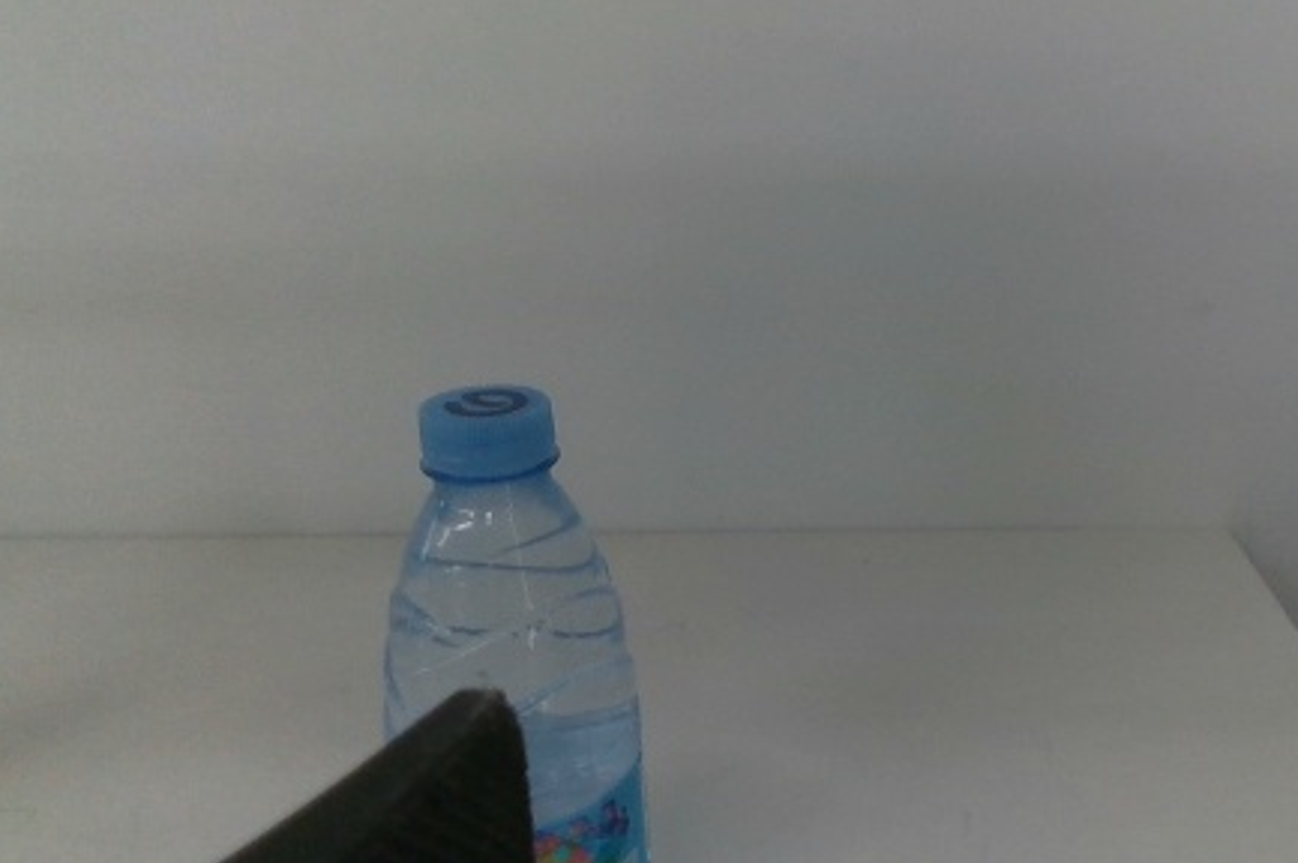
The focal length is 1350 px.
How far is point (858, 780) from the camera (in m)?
0.459
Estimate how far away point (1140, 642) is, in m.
0.554
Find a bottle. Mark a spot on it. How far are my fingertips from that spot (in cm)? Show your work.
Where the fingertips would meet: at (937, 803), depth: about 11.9 cm
Bottle: at (508, 621), depth: about 32.4 cm
Ahead = object depth - fingertip depth = 32.4 - 11.9 = 20.5 cm
Right of the fingertips: about -9.0 cm
Down from the fingertips: about 1.2 cm
Total distance = sqrt(ahead^2 + right^2 + down^2) = sqrt(20.5^2 + (-9.0)^2 + 1.2^2) = 22.4 cm
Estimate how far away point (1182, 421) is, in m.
0.639
